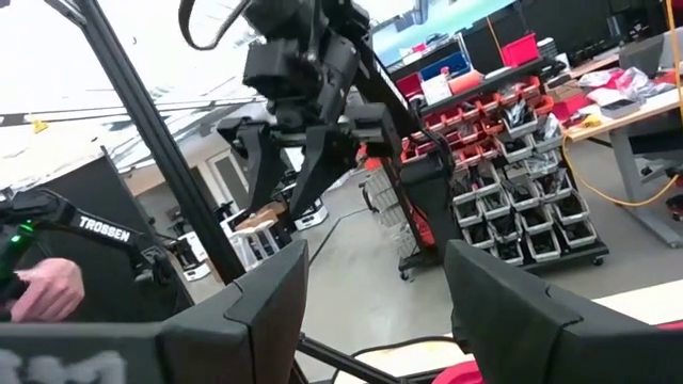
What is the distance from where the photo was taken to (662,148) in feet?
6.276

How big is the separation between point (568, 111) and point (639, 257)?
0.902m

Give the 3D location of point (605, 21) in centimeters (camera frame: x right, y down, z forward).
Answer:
(270.9, -177.9, 349.8)

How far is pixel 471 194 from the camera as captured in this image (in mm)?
1985

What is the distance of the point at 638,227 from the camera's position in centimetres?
200.8

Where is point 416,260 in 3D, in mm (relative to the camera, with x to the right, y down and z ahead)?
(562, 508, 2620)

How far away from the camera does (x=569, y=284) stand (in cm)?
184.4

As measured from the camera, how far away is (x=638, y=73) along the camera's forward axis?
1844 millimetres

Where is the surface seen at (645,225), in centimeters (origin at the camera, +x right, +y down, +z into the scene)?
(176.5, 18.3, 198.1)

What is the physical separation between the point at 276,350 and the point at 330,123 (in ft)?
0.779

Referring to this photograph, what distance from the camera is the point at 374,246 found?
11.539ft

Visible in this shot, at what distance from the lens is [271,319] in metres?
0.068

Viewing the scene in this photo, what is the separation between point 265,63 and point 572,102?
2.364 metres

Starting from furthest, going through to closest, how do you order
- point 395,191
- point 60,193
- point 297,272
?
1. point 395,191
2. point 60,193
3. point 297,272

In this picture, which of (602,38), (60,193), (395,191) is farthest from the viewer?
(602,38)

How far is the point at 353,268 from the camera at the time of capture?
3284mm

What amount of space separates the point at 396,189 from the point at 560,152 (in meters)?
1.046

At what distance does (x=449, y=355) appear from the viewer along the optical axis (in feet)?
1.978

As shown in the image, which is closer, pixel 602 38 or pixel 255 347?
pixel 255 347

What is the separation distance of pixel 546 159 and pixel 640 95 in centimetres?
55.3

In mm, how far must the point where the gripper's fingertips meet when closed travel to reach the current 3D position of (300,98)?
218

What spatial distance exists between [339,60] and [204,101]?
468.2 cm

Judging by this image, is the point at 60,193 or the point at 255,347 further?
the point at 60,193

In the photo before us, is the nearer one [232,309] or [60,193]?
[232,309]

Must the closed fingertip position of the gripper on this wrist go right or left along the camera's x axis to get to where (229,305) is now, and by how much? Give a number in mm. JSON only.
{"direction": "left", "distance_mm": 31}

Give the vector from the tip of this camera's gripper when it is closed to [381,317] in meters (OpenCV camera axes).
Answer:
(0.254, 0.827, 2.244)

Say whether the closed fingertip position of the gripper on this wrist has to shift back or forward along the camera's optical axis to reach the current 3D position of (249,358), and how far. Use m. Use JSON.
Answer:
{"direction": "back", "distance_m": 0.052}
